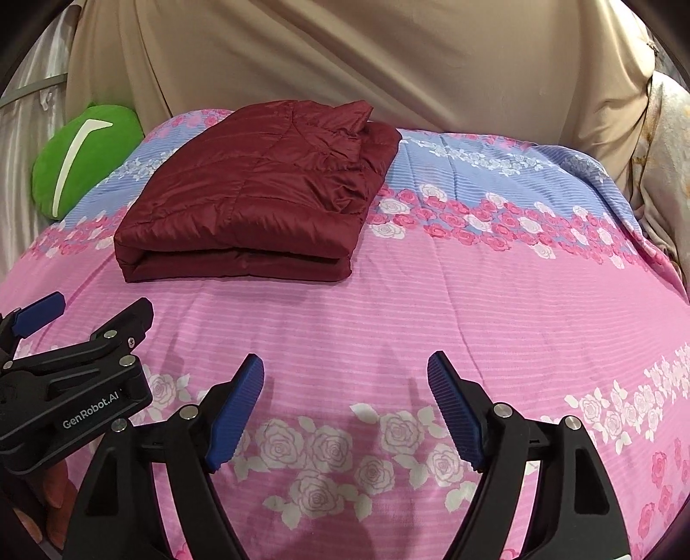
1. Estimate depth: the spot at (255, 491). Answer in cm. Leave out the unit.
10.0
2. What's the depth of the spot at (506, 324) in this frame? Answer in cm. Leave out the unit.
18.3
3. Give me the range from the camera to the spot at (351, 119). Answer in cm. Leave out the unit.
27.7
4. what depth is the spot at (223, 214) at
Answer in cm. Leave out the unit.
17.1
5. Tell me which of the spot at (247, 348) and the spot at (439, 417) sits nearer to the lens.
spot at (439, 417)
